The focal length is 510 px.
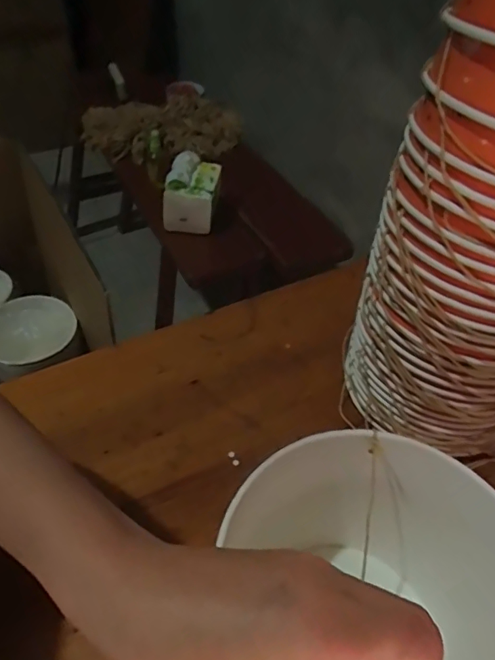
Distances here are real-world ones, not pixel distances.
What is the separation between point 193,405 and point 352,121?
891mm

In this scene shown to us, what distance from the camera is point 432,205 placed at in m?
0.323

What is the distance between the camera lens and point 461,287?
0.337 m

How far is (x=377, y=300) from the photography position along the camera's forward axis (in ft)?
1.316

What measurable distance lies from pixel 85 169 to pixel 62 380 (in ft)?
3.968

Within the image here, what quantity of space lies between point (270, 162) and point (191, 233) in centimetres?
31.6

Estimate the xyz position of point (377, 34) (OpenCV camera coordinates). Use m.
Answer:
(0.261, -0.593, 1.030)

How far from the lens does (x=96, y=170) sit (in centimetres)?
154.1

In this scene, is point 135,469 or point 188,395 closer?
point 135,469

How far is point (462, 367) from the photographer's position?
0.376 metres

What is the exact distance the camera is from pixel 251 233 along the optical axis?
1012mm

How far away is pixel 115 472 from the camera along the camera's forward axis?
1.407 ft

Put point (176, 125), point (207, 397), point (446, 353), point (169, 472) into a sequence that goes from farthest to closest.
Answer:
1. point (176, 125)
2. point (207, 397)
3. point (169, 472)
4. point (446, 353)

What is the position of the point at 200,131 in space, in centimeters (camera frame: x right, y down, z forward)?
(-11.2, -47.6, 123.1)

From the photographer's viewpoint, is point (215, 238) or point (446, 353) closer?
point (446, 353)

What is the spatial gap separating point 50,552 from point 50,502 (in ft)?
0.109

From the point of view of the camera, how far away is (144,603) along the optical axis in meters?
0.191

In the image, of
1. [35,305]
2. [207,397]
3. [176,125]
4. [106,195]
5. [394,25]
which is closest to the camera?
[207,397]

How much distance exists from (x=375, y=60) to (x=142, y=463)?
3.214 feet

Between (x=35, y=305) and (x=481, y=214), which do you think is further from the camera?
(x=35, y=305)

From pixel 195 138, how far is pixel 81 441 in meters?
0.944

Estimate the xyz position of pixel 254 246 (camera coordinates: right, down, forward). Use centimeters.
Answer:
(1.4, -16.8, 103.2)

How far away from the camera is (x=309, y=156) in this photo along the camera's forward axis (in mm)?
1199
